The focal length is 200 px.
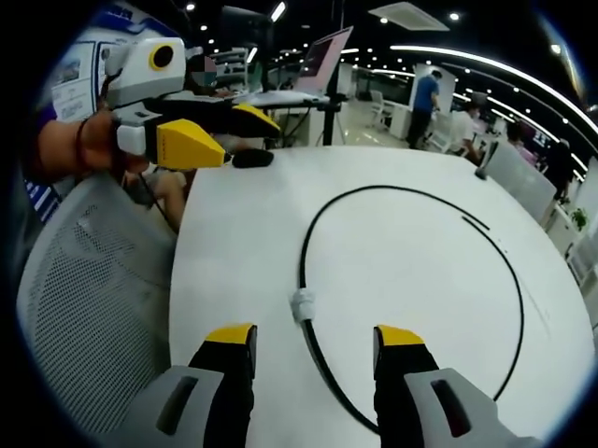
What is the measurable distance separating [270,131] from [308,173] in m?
0.28

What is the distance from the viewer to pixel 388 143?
318.5cm

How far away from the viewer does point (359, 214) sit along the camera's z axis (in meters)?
0.32

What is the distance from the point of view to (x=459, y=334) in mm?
165

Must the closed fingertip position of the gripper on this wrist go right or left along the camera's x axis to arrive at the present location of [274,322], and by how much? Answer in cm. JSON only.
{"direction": "left", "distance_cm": 3.8}

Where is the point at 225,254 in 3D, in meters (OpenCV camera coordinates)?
(-0.107, 0.029, 0.244)

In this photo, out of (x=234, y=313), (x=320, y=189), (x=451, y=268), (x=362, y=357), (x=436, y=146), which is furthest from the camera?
(x=436, y=146)

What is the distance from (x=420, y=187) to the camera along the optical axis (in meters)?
0.42

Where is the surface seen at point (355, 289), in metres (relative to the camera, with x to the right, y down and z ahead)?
(0.055, 0.066, 0.217)

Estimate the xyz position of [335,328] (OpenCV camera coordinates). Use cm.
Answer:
(2.9, 9.7, 18.2)

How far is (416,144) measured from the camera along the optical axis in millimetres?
3031

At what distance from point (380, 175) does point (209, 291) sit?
0.43m

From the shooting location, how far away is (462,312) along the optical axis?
0.19m

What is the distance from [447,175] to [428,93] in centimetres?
306.6

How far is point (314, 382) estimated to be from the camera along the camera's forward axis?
0.461ft

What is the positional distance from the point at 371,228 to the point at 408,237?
0.211 feet

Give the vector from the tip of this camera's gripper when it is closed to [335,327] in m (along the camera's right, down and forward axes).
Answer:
(0.025, 0.034, 0.058)

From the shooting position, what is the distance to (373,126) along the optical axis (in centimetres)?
398.8

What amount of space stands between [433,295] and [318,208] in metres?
0.22

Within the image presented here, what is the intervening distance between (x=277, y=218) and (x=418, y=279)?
0.22 meters

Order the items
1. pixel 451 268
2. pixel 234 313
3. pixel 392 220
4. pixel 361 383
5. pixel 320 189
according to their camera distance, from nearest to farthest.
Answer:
pixel 361 383, pixel 234 313, pixel 451 268, pixel 392 220, pixel 320 189

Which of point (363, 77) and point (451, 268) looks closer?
point (451, 268)

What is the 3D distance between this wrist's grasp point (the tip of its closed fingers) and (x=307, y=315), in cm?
5.4

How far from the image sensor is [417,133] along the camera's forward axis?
2.88 metres

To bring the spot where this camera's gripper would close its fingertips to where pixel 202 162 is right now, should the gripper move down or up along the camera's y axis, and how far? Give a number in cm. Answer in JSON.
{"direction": "up", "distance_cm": 10.4}

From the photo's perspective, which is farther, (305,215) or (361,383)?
(305,215)

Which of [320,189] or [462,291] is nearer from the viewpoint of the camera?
[462,291]
